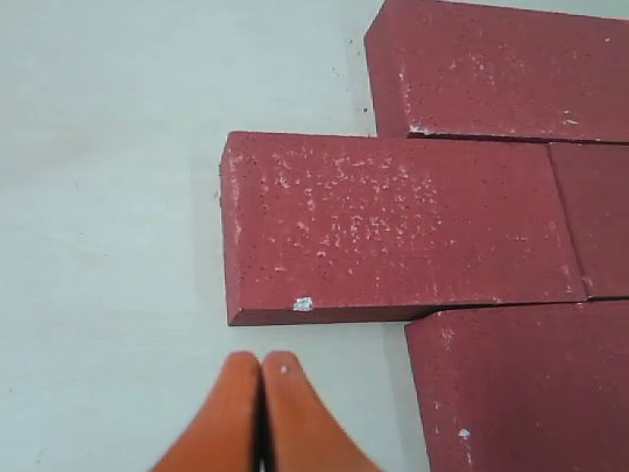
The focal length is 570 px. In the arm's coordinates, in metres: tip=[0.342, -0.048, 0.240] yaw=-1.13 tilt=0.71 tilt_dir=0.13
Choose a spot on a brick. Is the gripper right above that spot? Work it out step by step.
Brick: at (524, 386)
Spot straight below the gripper: (151, 419)
Offset right in the image ~ 0.221 m
Offset up in the image ~ 0.020 m
Image right, in the arm's axes = (cos(yaw), sin(yaw)) = (cos(-1.13), sin(-1.13)) = (0.427, -0.904)
Image up, in the arm's axes = (-sin(yaw), cos(yaw)) = (0.904, 0.427)
Move = offset right * image right + offset up * image up = 0.221 * (0.427, -0.904) + 0.020 * (0.904, 0.427) = (0.112, -0.191) m
Goal = tip + move = (0.342, -0.048) + (0.112, -0.191) = (0.454, -0.239) m
Length of the move = sqrt(0.112**2 + (-0.191)**2) = 0.221 m
Lined up (within 0.02 m)? 0.221 >= 0.02, so no
